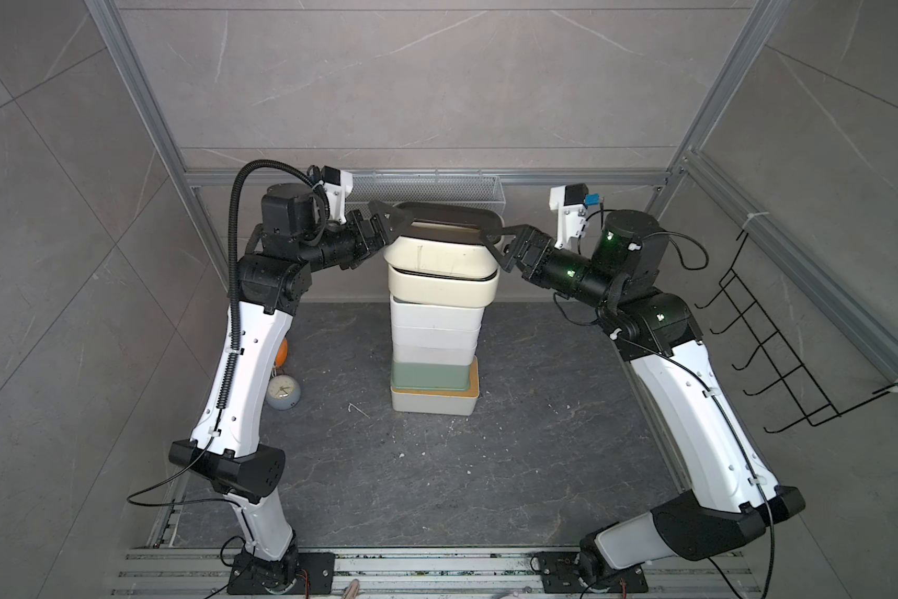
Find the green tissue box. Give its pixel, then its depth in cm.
(405, 375), 88.5 cm
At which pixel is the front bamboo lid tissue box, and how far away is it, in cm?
(406, 338), 78.1 cm
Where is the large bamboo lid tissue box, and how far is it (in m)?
(442, 402), 0.932 m
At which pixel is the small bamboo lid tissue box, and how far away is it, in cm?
(416, 354), 82.7 cm
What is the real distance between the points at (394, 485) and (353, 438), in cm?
15.2
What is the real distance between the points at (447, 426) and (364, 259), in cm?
55.0
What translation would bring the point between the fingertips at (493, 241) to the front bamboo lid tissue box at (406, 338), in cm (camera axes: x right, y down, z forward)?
-13.9, 15.5, 17.5
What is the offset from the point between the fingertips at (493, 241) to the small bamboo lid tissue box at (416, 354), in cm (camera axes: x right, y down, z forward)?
-11.6, 19.1, 22.1
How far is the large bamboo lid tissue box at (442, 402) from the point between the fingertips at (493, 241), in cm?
45.5
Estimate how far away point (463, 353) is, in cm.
82.2
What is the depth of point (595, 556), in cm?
66.3
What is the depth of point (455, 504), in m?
0.839
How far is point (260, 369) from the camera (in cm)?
45.6
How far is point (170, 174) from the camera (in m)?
0.905
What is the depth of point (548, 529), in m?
0.808
